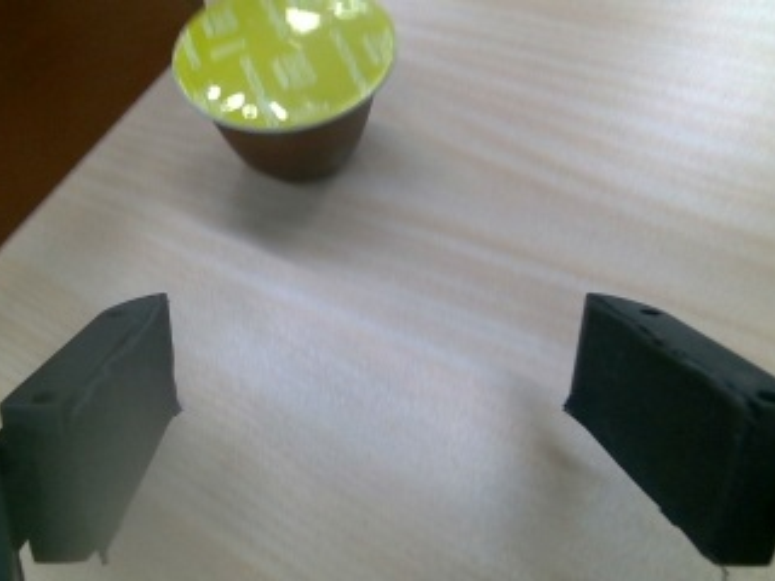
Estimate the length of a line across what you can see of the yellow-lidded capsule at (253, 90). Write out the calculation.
True span ≈ 4.3 cm
Opposite edges: (182, 90), (376, 90)
Span in the image = 376 − 182 = 194 px
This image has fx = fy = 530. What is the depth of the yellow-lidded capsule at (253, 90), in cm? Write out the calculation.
Distance from the camera = focal length × true span ÷ span in the image = 530 × 4.3 ÷ 194 = 11.7 cm
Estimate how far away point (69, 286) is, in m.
0.139
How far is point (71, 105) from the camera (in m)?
0.149
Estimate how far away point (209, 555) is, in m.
0.106
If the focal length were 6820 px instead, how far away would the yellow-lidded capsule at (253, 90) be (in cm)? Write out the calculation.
Distance from the camera = focal length × true span ÷ span in the image = 6820 × 4.3 ÷ 194 = 151.2 cm
